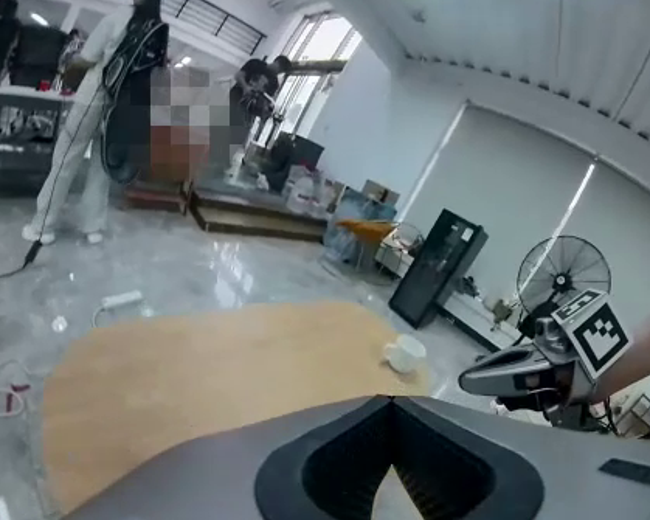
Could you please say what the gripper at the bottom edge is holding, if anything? It does not appear to be holding anything.
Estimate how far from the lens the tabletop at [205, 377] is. 0.47 m.
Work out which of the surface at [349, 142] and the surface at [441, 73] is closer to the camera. The surface at [441, 73].
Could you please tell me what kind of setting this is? An indoor workspace
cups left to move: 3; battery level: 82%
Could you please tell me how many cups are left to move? 3 cups
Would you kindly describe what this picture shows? A tilted, wide-angle view of a bright room shows a white cup on a light wooden surface, a gripper device with a black-and-white marker on the right, and people standing in the background.
